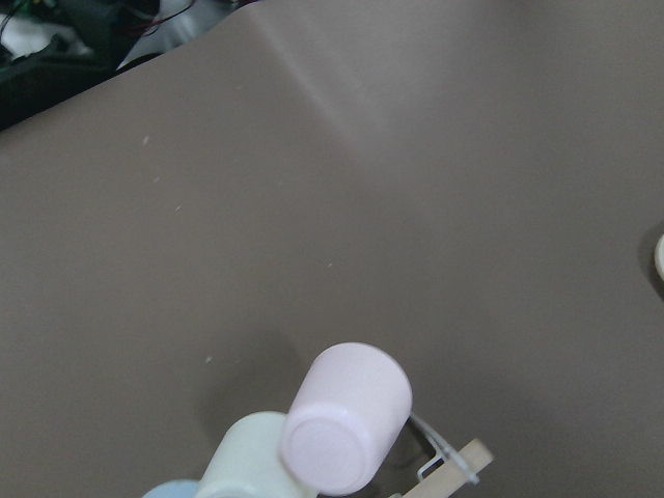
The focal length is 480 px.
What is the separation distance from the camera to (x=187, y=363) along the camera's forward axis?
1.409 feet

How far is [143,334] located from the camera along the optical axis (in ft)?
1.42

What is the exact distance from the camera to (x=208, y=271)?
446 mm

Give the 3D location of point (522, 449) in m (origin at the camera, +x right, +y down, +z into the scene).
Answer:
(0.165, 0.172, 0.419)

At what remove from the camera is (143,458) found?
41.4cm

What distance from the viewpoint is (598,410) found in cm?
42.6

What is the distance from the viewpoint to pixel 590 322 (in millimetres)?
441

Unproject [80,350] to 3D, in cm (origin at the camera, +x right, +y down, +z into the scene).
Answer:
(-22.6, 8.8, 43.1)

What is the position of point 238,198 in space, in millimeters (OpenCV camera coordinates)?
(-90, -51, 460)

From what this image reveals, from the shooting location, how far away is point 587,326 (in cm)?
44.0

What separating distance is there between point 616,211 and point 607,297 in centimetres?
8.5

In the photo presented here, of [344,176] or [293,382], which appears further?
[344,176]

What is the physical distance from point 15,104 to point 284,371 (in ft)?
1.19

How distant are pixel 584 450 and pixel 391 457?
169 mm

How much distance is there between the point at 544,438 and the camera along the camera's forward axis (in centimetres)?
42.1

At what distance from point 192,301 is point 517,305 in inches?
11.71

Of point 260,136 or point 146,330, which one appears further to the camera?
point 260,136

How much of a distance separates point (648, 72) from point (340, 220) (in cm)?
35.2

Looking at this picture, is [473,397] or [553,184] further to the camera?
[553,184]

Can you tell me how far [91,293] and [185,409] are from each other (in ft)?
0.45

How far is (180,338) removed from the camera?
17.08 inches
